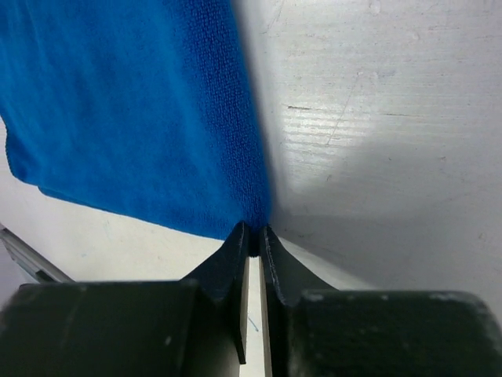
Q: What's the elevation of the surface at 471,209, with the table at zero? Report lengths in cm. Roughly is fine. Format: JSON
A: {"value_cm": 0}
